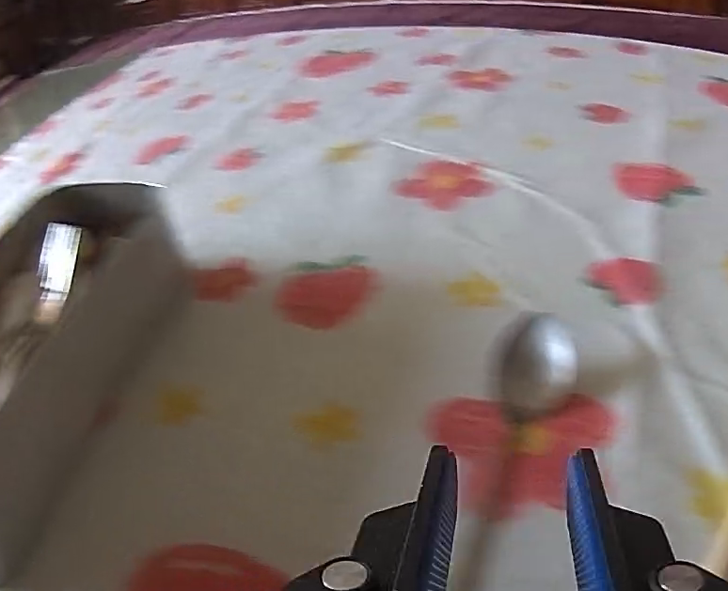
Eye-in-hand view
> nearer the camera? the surface at (x=497, y=282) or the surface at (x=454, y=44)
the surface at (x=497, y=282)
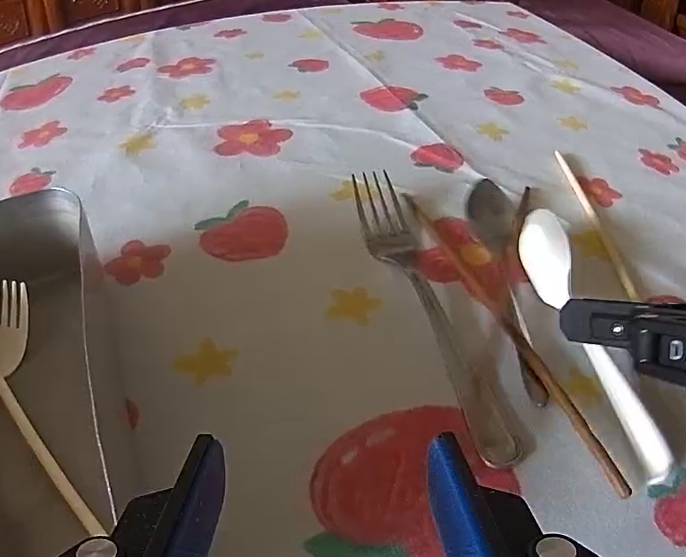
> nearer the camera? the surface at (x=646, y=499) or the surface at (x=213, y=502)
the surface at (x=213, y=502)
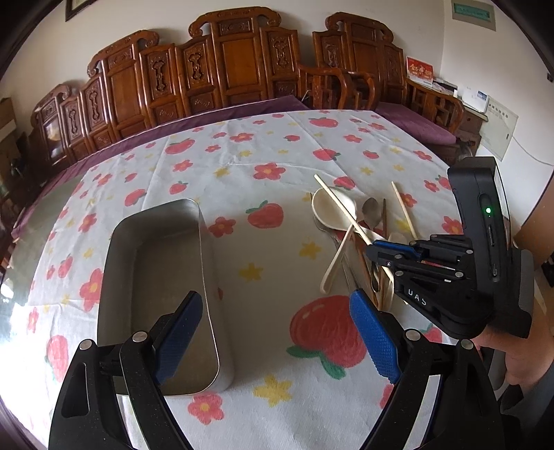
> nearer the camera? the surface at (x=275, y=353) or the surface at (x=380, y=193)
the surface at (x=275, y=353)
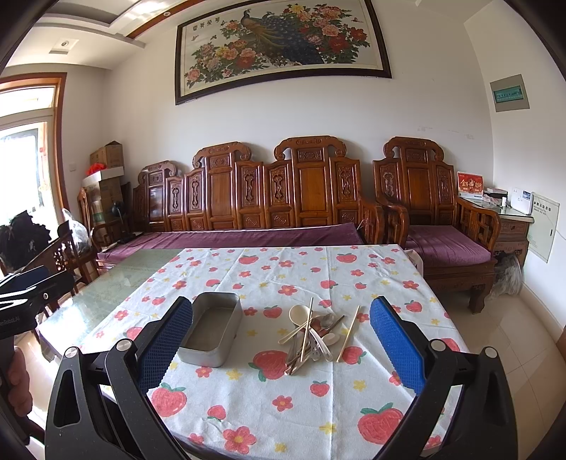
> nearer the camera? the surface at (x=165, y=196) or the surface at (x=406, y=298)
the surface at (x=406, y=298)
